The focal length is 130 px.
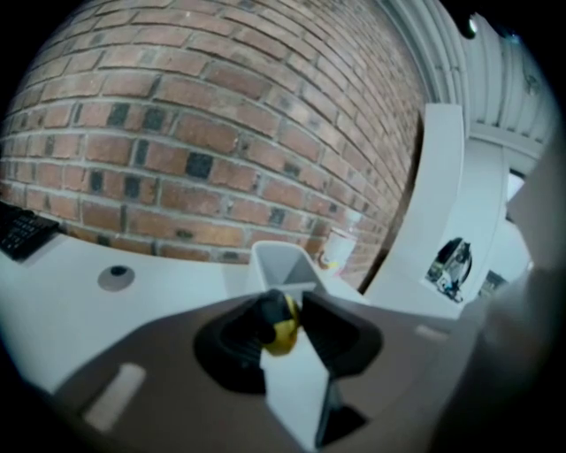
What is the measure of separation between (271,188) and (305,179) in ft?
0.278

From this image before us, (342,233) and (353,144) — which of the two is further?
(353,144)

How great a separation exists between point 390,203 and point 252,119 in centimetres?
71.8

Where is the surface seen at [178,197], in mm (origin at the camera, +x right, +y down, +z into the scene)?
(-178, -50, 188)

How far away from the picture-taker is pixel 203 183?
0.661ft

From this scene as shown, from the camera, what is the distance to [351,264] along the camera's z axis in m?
0.580

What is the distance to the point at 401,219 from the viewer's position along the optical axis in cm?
77.1

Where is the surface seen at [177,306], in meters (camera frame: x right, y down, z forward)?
(-0.135, 0.101, 0.127)

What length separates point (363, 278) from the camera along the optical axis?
0.756 meters

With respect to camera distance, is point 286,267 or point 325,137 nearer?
point 286,267

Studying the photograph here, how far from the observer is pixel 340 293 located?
0.896 ft

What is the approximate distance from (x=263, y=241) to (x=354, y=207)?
1.210 feet

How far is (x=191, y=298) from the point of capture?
0.486ft

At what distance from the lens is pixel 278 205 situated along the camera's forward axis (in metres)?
0.285

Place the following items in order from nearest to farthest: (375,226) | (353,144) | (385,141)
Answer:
(353,144)
(385,141)
(375,226)

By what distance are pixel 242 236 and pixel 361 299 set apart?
30.8 centimetres

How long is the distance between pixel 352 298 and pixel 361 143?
431 mm

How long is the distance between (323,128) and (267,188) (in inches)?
7.73

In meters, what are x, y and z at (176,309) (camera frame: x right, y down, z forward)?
(-0.133, 0.102, 0.123)

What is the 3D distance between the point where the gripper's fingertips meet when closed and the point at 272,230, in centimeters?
20.0

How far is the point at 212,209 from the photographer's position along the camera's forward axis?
0.224 metres

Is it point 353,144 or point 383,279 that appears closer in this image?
point 353,144

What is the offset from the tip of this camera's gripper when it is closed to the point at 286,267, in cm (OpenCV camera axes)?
(-0.3, 1.4, 10.7)

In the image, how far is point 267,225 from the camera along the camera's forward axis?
0.951 feet

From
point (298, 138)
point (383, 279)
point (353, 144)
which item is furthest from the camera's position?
point (383, 279)

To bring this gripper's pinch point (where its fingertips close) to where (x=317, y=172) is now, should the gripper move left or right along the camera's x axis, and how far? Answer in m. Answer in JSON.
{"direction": "right", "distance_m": 0.071}

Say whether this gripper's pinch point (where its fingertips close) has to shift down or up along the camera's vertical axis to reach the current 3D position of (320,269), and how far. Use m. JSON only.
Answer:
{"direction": "down", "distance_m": 0.054}
